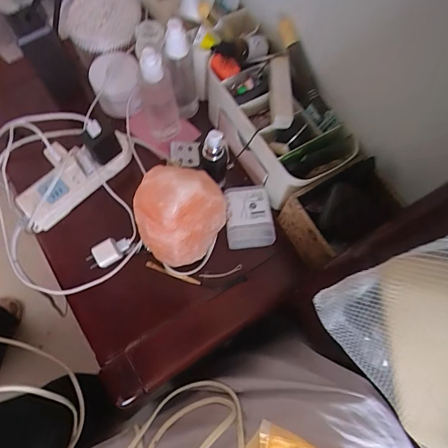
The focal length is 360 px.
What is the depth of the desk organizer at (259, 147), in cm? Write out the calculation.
Endpoints: (207, 71), (357, 152)
Physical size: about 24.6 cm
Size in the image = sqrt((357 - 207)^2 + (152 - 71)^2) = 170 px
Depth = focal length * physical size / size in the image = 360 * 24.6 / 170 = 52.1 cm
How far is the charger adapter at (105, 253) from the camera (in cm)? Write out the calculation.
Endpoints: (90, 268), (121, 250)
Physical size: about 5.0 cm
Size in the image = sqrt((121 - 90)^2 + (268 - 250)^2) = 36 px
Depth = focal length * physical size / size in the image = 360 * 5.0 / 36 = 50.0 cm
